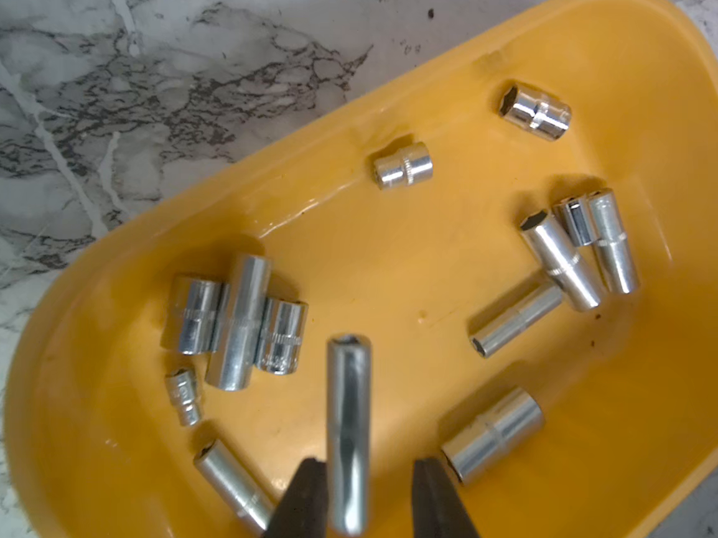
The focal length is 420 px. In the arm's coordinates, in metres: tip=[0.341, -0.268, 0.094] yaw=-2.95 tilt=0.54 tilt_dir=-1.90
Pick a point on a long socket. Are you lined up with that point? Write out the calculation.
Long socket: at (348, 430)
Going straight down, the gripper lands at: (348, 453)
Error right in the picture: about 0.000 m
Error up in the picture: about 0.005 m
Picture right, in the arm's axes = (cos(yaw), sin(yaw)) = (cos(-2.95), sin(-2.95)) = (-0.982, -0.190)
Picture up, in the arm's axes = (-sin(yaw), cos(yaw)) = (0.190, -0.982)
Move = error right * picture right + error up * picture up = 0.000 * (-0.982, -0.190) + 0.005 * (0.190, -0.982) = (0.001, -0.005) m
Target = tip + move = (0.341, -0.268) + (0.001, -0.005) = (0.342, -0.273) m
Length of the move = sqrt(0.001^2 + (-0.005)^2) = 0.005 m
Lined up (within 0.02 m)? 0.005 < 0.02, so yes
